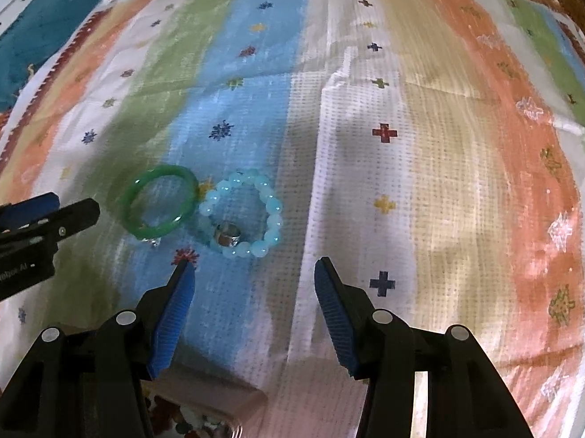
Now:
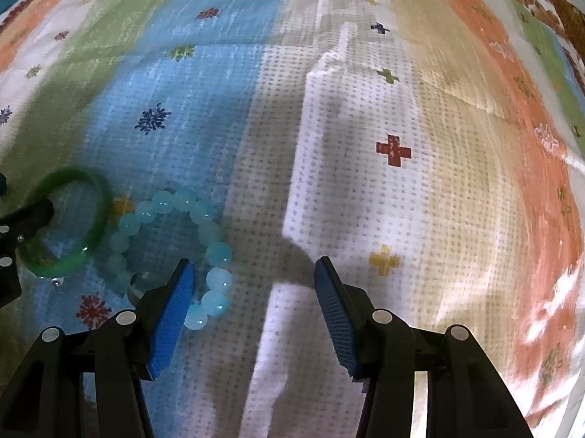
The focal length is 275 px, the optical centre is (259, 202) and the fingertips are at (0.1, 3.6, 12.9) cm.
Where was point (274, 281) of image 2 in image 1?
[309, 219]
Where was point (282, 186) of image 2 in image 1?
[311, 161]
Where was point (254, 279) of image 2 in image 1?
[297, 220]
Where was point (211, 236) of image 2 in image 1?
[269, 196]
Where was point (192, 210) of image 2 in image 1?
[255, 182]
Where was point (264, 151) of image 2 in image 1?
[298, 142]
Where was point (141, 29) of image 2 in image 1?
[198, 67]
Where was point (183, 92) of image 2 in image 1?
[240, 111]
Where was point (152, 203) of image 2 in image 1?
[228, 181]
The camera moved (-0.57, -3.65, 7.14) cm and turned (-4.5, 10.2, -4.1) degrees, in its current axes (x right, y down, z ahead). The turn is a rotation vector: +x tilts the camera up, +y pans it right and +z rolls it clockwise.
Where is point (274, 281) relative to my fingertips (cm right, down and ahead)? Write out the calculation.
Match in image 1: (309, 219)
Lens distortion: small
Without the rotation = (309, 219) rotated by (4.5, -10.2, 4.1) degrees = (259, 199)
Shift in y = 199 - 281 = -82 px
Pixels from centre = 199 - 202 = -3 px
Depth = (focal length · move down - pixels from centre · move ahead) / shift = (275 · (-3.65) - (-3) · 7.14) / (-82) = (-1003.75 - (-21.42)) / (-82) = -982.33 / (-82) = 12.0 cm
Right of the camera = (x - centre x) · depth / focal length = (274 - 259) · 12.0 / 275 = 0.7 cm
Down from the camera = (y - centre y) · depth / focal length = (281 - 202) · 12.0 / 275 = 3.4 cm
From the fingertips = (right, down, depth) - fingertips = (0.7, 3.4, 12.0) - (0.1, 3.6, 12.9) = (0.6, -0.2, -0.9) cm
Is that point where the fingertips would close? yes
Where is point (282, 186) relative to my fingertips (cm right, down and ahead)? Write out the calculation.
Match in image 1: (311, 161)
Lens distortion: small
Without the rotation = (311, 161) rotated by (4.5, -10.2, 4.1) degrees = (265, 142)
Shift in y = 142 - 186 = -44 px
Pixels from centre = 142 - 202 = -60 px
Depth = (focal length · move down - pixels from centre · move ahead) / shift = (275 · (-3.65) - (-60) · 7.14) / (-44) = (-1003.75 - (-428.4)) / (-44) = -575.35 / (-44) = 13.1 cm
Right of the camera = (x - centre x) · depth / focal length = (282 - 259) · 13.1 / 275 = 1.1 cm
Down from the camera = (y - centre y) · depth / focal length = (186 - 202) · 13.1 / 275 = -0.8 cm
From the fingertips = (right, down, depth) - fingertips = (1.1, -0.8, 13.1) - (0.1, 3.6, 12.9) = (1.0, -4.4, 0.2) cm
Is that point where the fingertips would close? no
